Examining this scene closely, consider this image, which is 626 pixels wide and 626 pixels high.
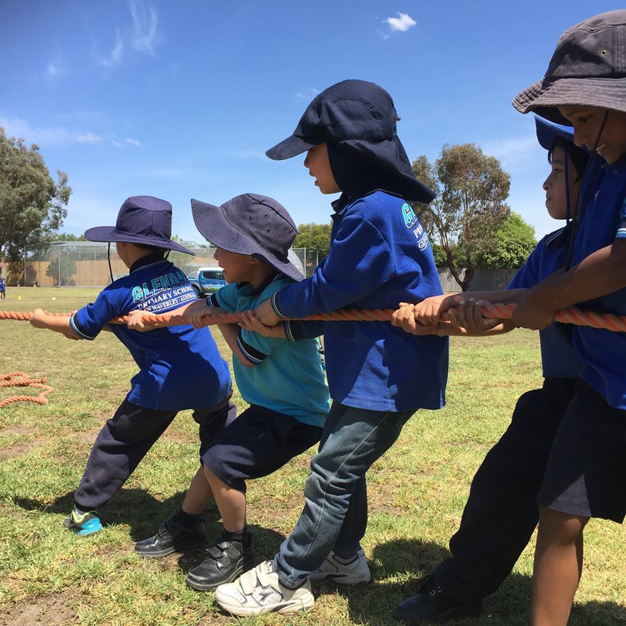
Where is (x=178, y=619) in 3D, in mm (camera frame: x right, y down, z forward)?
(-542, 1240, 2416)

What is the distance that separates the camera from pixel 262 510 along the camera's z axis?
11.7 ft

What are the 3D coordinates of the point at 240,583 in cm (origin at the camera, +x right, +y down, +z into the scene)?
(-30, 111, 246)

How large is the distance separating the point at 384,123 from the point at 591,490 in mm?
1432

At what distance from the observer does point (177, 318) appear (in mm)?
2920

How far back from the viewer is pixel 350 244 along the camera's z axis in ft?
7.01

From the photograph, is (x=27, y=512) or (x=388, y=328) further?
(x=27, y=512)

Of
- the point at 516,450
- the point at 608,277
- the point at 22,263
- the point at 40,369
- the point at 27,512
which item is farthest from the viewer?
the point at 22,263

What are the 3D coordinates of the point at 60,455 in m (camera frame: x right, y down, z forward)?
(-1.91, 1.08, 4.52)

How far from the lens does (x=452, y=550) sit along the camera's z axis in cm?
238

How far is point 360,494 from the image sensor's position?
108 inches

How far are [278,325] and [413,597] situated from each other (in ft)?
4.07

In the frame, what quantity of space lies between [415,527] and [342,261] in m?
1.86

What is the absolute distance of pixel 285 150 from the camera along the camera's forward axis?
235cm

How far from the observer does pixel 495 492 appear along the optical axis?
2244mm

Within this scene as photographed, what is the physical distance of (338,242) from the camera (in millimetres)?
2184

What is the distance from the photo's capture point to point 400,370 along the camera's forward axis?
86.7 inches

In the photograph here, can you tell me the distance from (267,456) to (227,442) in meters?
0.19

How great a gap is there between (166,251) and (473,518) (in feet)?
7.26

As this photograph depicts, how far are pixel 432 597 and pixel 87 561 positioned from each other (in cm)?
163

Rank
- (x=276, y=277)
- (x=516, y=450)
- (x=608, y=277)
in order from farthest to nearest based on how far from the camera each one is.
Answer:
(x=276, y=277)
(x=516, y=450)
(x=608, y=277)

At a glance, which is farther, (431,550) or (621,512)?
(431,550)
